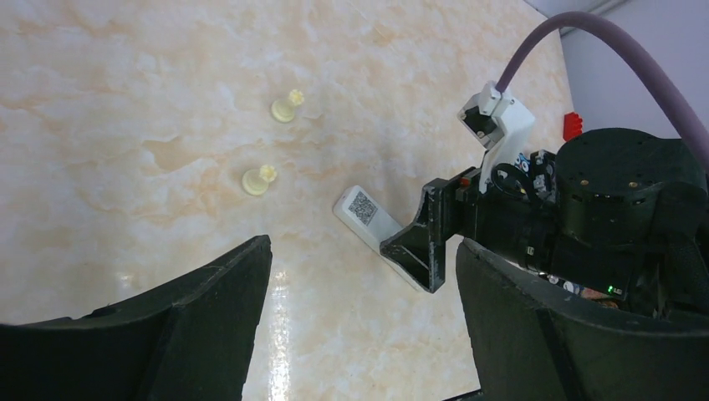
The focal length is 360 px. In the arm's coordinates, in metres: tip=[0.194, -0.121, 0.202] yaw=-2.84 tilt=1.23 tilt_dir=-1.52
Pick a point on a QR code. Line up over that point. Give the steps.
QR code: at (363, 208)
Spot straight below the gripper: (228, 276)
Error right in the image ≈ 0.122 m
Error up in the image ≈ 0.073 m
Image right, in the arm's axes = (cos(yaw), sin(yaw)) = (cos(-2.84), sin(-2.84)) = (-0.955, -0.297)
Image up, in the arm's axes = (-sin(yaw), cos(yaw)) = (0.297, -0.955)
Move = error right × image right + error up × image up = 0.122 × (-0.955, -0.297) + 0.073 × (0.297, -0.955) = (-0.095, -0.106) m
Target = tip + move = (0.194, -0.121) + (-0.095, -0.106) = (0.099, -0.227) m
Length of the move = √((-0.095)² + (-0.106)²) = 0.142 m
Lined up before moving (within 0.02 m)? 0.142 ≥ 0.02, so no
